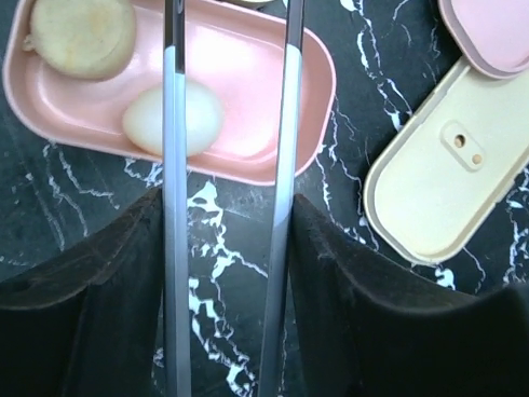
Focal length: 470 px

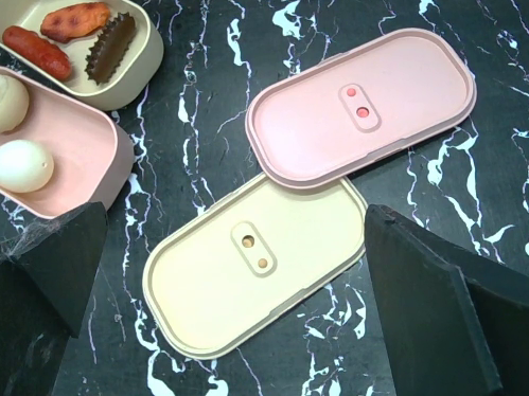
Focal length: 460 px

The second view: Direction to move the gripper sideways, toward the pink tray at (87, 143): left.
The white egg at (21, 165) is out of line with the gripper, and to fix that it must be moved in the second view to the right.
